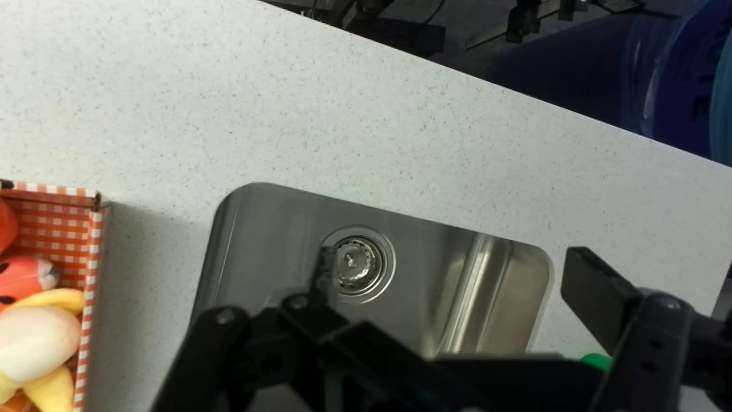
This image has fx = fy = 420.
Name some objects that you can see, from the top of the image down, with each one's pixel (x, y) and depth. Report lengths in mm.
blue plastic barrel: [669, 81], 702 mm
red plush toy: [8, 224], 318 mm
red checkered box: [64, 226], 352 mm
metal sink drain: [365, 258], 611 mm
red plush toy: [22, 277], 318 mm
stainless steel sink: [437, 289], 634 mm
yellow plush toy: [39, 332], 290 mm

